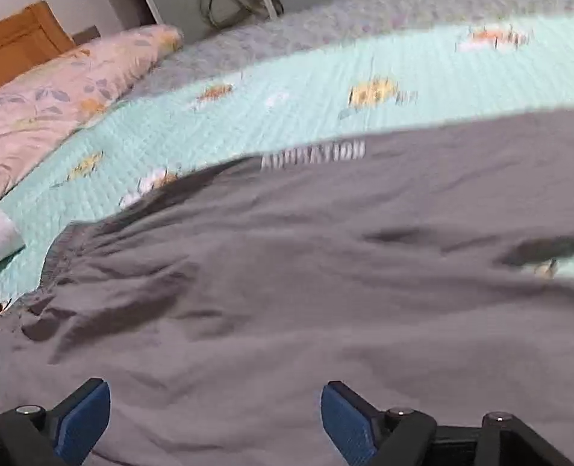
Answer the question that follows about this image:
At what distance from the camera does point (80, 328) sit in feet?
1.155

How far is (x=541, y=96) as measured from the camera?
48.4cm

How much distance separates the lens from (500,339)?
0.801 feet

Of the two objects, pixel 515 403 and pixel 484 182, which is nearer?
pixel 515 403

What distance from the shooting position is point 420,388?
242 millimetres

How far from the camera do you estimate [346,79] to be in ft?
2.359

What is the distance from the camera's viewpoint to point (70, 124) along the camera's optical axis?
1.144 m

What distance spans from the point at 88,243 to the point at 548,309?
1.501 feet

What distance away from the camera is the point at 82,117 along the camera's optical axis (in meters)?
1.193

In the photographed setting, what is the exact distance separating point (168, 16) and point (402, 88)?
2321mm

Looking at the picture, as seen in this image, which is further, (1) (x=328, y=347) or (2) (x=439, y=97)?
(2) (x=439, y=97)

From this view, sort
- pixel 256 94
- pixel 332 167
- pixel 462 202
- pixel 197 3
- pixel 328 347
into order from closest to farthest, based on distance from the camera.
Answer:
1. pixel 328 347
2. pixel 462 202
3. pixel 332 167
4. pixel 256 94
5. pixel 197 3

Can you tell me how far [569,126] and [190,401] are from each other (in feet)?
1.448

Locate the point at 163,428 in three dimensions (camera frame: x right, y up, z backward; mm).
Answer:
(-76, -124, -259)

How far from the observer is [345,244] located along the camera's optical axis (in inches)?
13.08

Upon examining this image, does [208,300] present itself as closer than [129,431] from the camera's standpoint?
No

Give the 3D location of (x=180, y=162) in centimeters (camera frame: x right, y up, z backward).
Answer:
(-15.4, 10.6, -64.5)

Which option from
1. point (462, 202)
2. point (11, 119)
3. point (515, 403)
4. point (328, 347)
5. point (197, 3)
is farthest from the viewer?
point (197, 3)

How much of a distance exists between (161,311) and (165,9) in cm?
260.7

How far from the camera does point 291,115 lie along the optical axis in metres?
0.653

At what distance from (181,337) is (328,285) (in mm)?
115

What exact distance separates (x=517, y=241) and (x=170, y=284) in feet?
0.887

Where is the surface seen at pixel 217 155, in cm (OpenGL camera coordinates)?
(-9.5, 11.0, -62.0)
